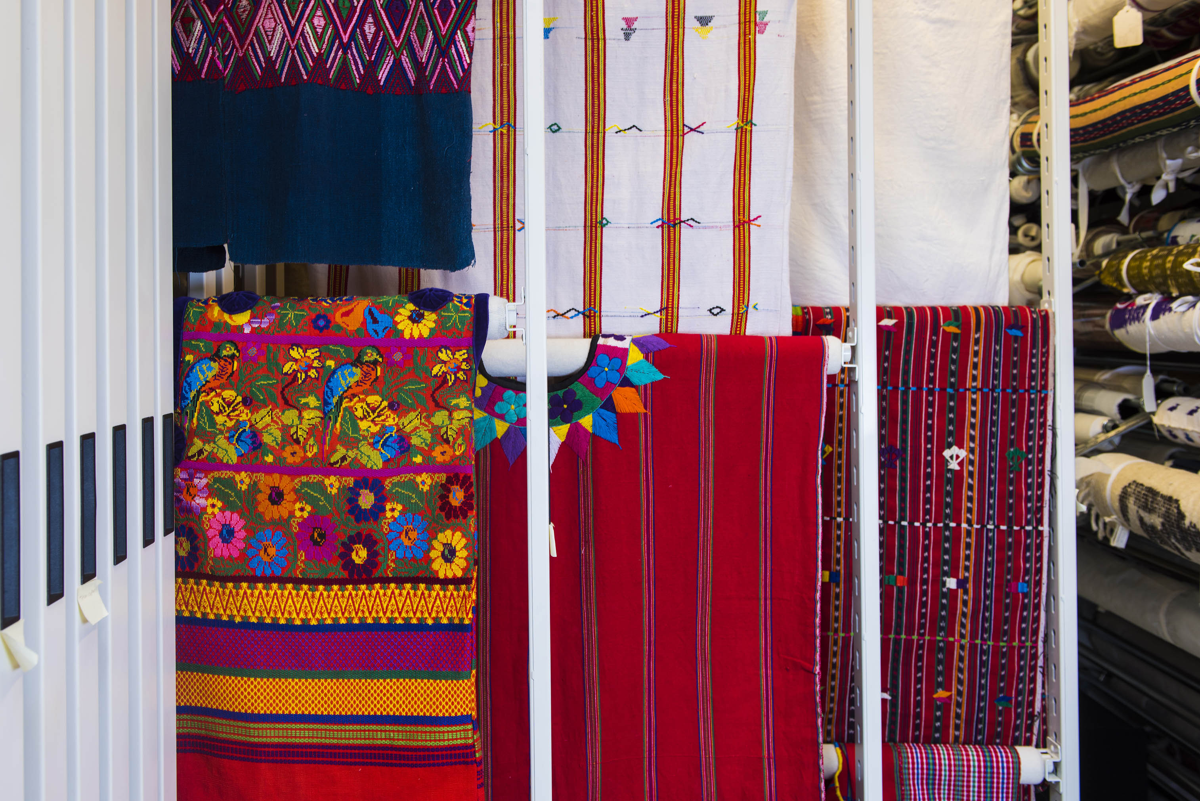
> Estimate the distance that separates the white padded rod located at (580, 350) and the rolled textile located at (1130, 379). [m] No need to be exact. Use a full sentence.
The actual distance between the white padded rod located at (580, 350) and the rolled textile located at (1130, 379) is close to 1.4 m.
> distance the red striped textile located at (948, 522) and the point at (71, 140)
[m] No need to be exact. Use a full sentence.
The distance of the red striped textile located at (948, 522) from the point at (71, 140) is about 1.9 m.
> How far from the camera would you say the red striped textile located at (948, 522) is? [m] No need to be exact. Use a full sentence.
The camera's distance to the red striped textile located at (948, 522) comes out to 2.1 m.
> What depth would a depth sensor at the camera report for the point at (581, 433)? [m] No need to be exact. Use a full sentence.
The photo places the point at (581, 433) at a depth of 1.9 m.
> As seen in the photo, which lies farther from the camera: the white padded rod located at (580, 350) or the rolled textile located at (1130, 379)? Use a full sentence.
Checking the white padded rod located at (580, 350) against the rolled textile located at (1130, 379), the farther from the camera turns out to be the rolled textile.
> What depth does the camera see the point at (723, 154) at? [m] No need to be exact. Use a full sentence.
The depth of the point at (723, 154) is 1.9 m.
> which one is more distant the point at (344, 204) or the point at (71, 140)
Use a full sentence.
Comparing the point at (71, 140) and the point at (344, 204), the more distant object is the point at (344, 204).
